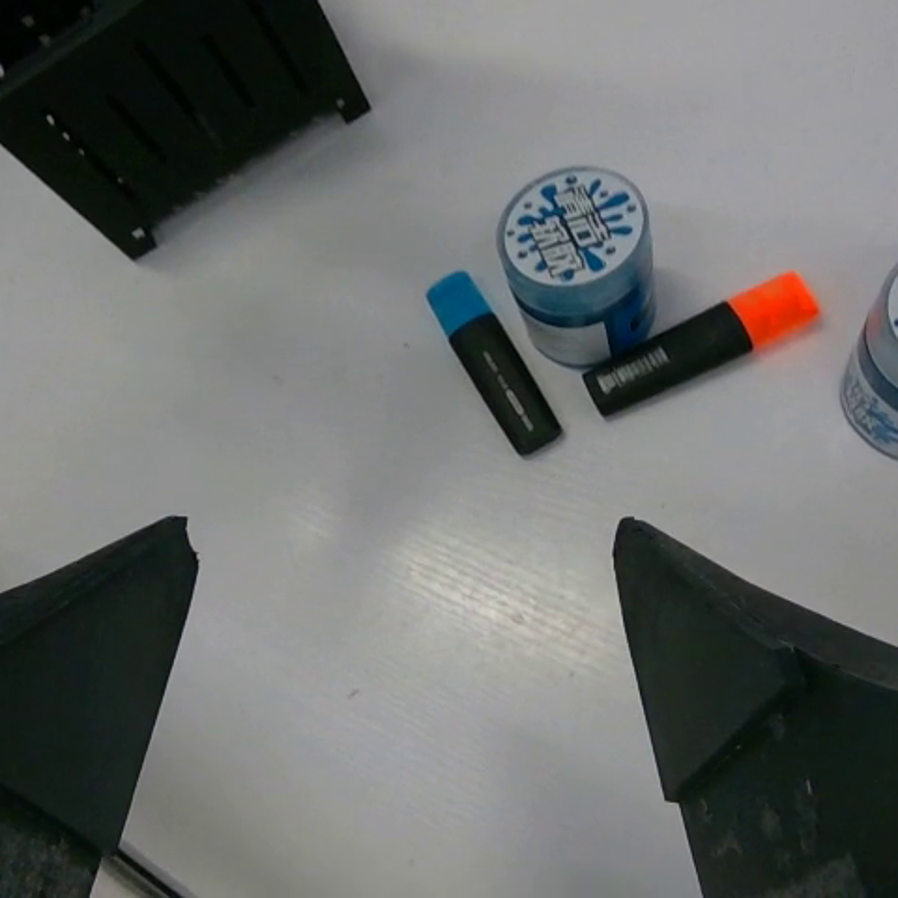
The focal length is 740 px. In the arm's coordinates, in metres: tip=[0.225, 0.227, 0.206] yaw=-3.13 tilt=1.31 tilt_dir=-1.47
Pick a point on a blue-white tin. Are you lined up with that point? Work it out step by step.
Blue-white tin: pixel (577, 253)
Going straight down, the gripper lands at: (570, 660)
Gap right in the picture ≈ 0.028 m
Gap up in the picture ≈ 0.152 m
Picture right, in the arm's axes = (cos(yaw), sin(yaw)) = (cos(-3.13), sin(-3.13)) = (-1.000, -0.012)
Picture up, in the arm's axes = (-sin(yaw), cos(yaw)) = (0.012, -1.000)
Move = gap right × picture right + gap up × picture up = 0.028 × (-1.000, -0.012) + 0.152 × (0.012, -1.000) = (-0.026, -0.152) m
Goal = tip + move = (0.225, 0.227) + (-0.026, -0.152) = (0.199, 0.075) m
Length of the move = √((-0.026)² + (-0.152)²) = 0.154 m
Lined up (within 0.02 m)? 0.154 ≥ 0.02, so no
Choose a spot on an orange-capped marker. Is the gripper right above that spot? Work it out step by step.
Orange-capped marker: pixel (695, 343)
Going straight down, the gripper lands at: (570, 660)
Gap right in the picture ≈ 0.070 m
Gap up in the picture ≈ 0.132 m
Picture right, in the arm's axes = (cos(yaw), sin(yaw)) = (cos(-3.13), sin(-3.13)) = (-1.000, -0.012)
Picture up, in the arm's axes = (-sin(yaw), cos(yaw)) = (0.012, -1.000)
Move = gap right × picture right + gap up × picture up = 0.070 × (-1.000, -0.012) + 0.132 × (0.012, -1.000) = (-0.068, -0.133) m
Goal = tip + move = (0.225, 0.227) + (-0.068, -0.133) = (0.157, 0.094) m
Length of the move = √((-0.068)² + (-0.133)²) = 0.149 m
Lined up (within 0.02 m)? 0.149 ≥ 0.02, so no
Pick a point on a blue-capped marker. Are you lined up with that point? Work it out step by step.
Blue-capped marker: pixel (492, 362)
Going straight down, the gripper lands at: (570, 660)
Gap right in the picture ≈ -0.023 m
Gap up in the picture ≈ 0.139 m
Picture right, in the arm's axes = (cos(yaw), sin(yaw)) = (cos(-3.13), sin(-3.13)) = (-1.000, -0.012)
Picture up, in the arm's axes = (-sin(yaw), cos(yaw)) = (0.012, -1.000)
Move = gap right × picture right + gap up × picture up = -0.023 × (-1.000, -0.012) + 0.139 × (0.012, -1.000) = (0.025, -0.139) m
Goal = tip + move = (0.225, 0.227) + (0.025, -0.139) = (0.250, 0.088) m
Length of the move = √(0.025² + (-0.139)²) = 0.141 m
Lined up (within 0.02 m)? 0.141 ≥ 0.02, so no
